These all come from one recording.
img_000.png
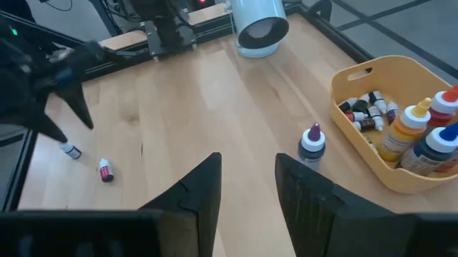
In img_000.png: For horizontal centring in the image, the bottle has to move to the left.
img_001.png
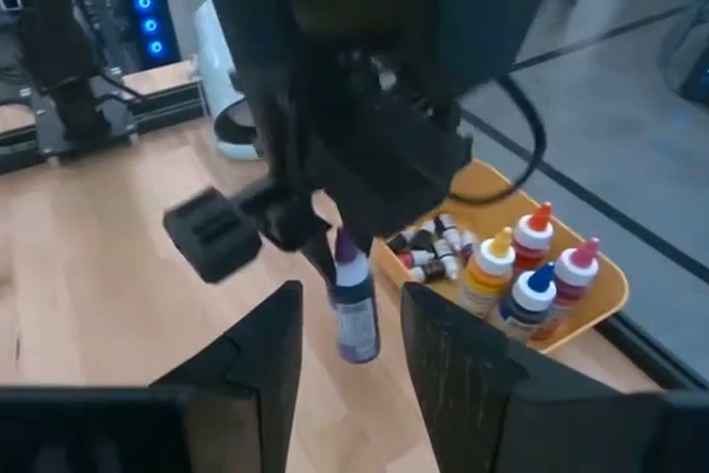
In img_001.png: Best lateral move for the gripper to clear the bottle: left.
